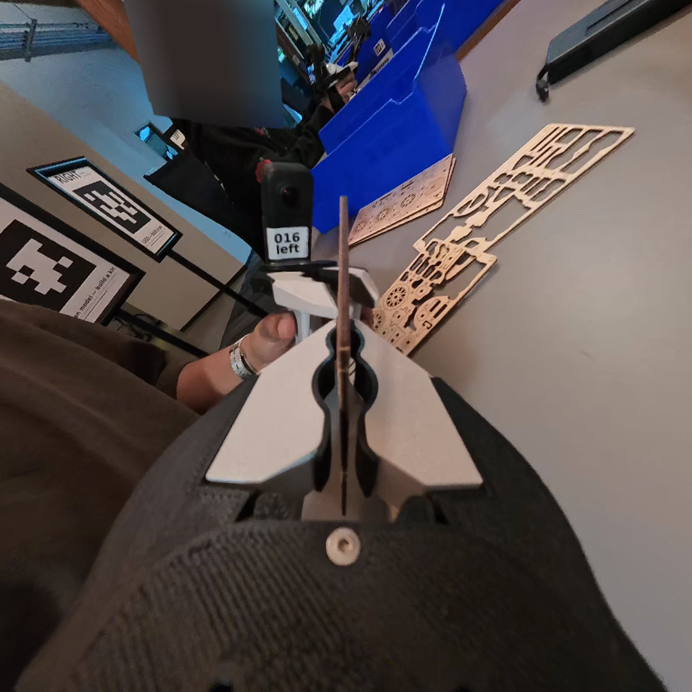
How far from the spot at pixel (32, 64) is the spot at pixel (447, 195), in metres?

5.119 metres.

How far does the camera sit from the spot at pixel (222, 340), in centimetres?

333.4 centimetres.

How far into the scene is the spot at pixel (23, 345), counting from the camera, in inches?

10.9 inches.

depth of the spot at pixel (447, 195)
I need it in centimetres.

34.3 centimetres.

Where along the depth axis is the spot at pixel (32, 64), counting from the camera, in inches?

119.0 inches.

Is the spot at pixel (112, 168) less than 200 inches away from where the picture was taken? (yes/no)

Yes.

